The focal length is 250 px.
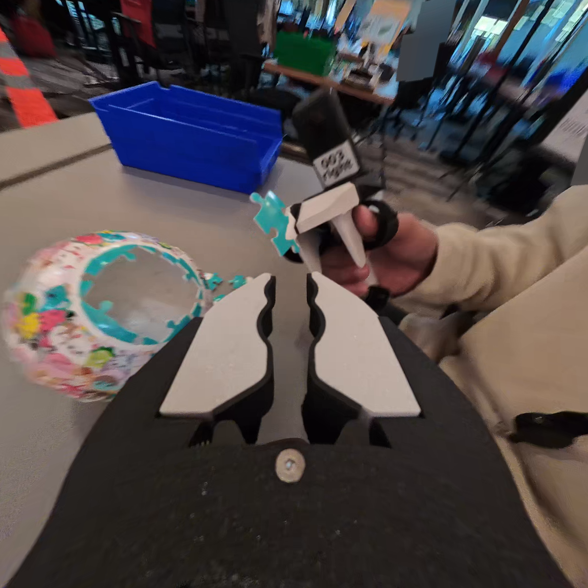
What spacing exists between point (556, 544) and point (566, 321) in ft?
0.515

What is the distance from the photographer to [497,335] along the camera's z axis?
25.0 cm

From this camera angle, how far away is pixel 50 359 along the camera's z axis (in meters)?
0.137

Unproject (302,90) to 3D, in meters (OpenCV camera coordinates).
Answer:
(0.052, -1.205, 1.458)

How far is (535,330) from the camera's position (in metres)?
0.222

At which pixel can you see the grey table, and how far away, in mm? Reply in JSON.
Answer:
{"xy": [63, 197], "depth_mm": 389}

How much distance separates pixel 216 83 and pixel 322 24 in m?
2.509

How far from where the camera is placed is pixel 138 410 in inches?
2.46

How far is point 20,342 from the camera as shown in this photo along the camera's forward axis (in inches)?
5.43

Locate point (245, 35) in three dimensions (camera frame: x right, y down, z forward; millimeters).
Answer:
(-325, -1733, 1651)

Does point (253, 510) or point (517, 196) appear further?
point (517, 196)

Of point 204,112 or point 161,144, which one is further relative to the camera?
point 204,112

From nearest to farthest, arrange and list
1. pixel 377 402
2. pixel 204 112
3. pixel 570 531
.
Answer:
pixel 377 402 → pixel 570 531 → pixel 204 112

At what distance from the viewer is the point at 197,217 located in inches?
16.30

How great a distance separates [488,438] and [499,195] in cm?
333.7

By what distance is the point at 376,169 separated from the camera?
2570 millimetres

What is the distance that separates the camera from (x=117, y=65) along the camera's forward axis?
2538 millimetres

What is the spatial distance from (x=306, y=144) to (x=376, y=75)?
153.6 centimetres
